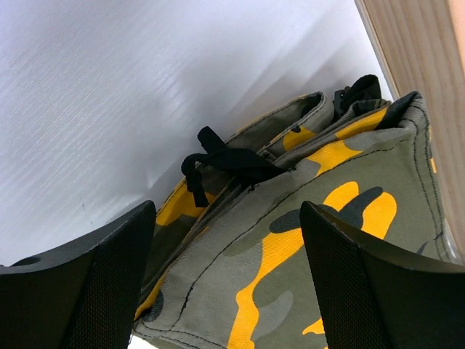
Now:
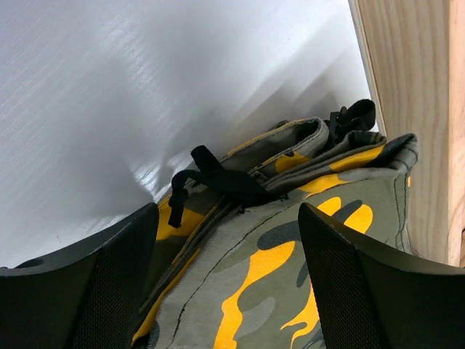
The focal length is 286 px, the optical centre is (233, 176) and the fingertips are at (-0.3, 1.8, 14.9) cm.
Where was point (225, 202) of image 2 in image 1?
[235, 183]
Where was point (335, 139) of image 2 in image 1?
[341, 113]
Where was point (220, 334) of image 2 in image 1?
[235, 330]
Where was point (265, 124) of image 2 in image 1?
[273, 106]
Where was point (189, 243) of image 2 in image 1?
[198, 223]
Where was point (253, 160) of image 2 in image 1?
[261, 140]
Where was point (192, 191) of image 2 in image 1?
[203, 173]
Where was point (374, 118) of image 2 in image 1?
[379, 91]
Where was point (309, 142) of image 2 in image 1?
[314, 115]
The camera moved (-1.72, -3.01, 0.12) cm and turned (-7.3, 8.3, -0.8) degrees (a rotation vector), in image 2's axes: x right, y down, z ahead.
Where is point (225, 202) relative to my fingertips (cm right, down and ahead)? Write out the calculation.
Same point in image 1: (235, 183)
Lens distortion: small
Without the rotation = (235, 183) rotated by (7.3, -8.3, 0.8) degrees = (193, 146)
Parallax in y = 146 − 202 = -56 px
Pixels from centre = 146 − 176 = -30 px
Depth = (focal length × move down − pixels from centre × move ahead) ÷ parallax = (286 × (-3.01) − (-30) × 0.12) ÷ (-56) = (-860.86 − (-3.6)) ÷ (-56) = -857.26 ÷ (-56) = 15.3 cm
Right of the camera = (x − centre x) × depth ÷ focal length = (225 − 233) × 15.3 ÷ 286 = -0.4 cm
Down from the camera = (y − centre y) × depth ÷ focal length = (202 − 176) × 15.3 ÷ 286 = 1.4 cm
Offset = (right, down, depth) − fingertips = (-0.4, 1.4, 15.3) − (-0.3, 1.8, 14.9) = (-0.1, -0.4, 0.4) cm
Would closing now pinch that exact spot? maybe
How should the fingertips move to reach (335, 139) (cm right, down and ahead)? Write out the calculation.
Same point in image 1: (341, 113)
Lens distortion: small
Without the rotation = (341, 113) rotated by (7.3, -8.3, 0.8) degrees = (300, 78)
Parallax in y = 78 − 139 = -61 px
Pixels from centre = 78 − 176 = -98 px
Depth = (focal length × move down − pixels from centre × move ahead) ÷ parallax = (286 × (-3.01) − (-98) × 0.12) ÷ (-61) = (-860.86 − (-11.76)) ÷ (-61) = -849.1 ÷ (-61) = 13.9 cm
Right of the camera = (x − centre x) × depth ÷ focal length = (335 − 233) × 13.9 ÷ 286 = 5.0 cm
Down from the camera = (y − centre y) × depth ÷ focal length = (139 − 176) × 13.9 ÷ 286 = -1.8 cm
Offset = (right, down, depth) − fingertips = (5.0, -1.8, 13.9) − (-0.3, 1.8, 14.9) = (5.3, -3.6, -1.0) cm
Would closing now pinch that exact spot? no
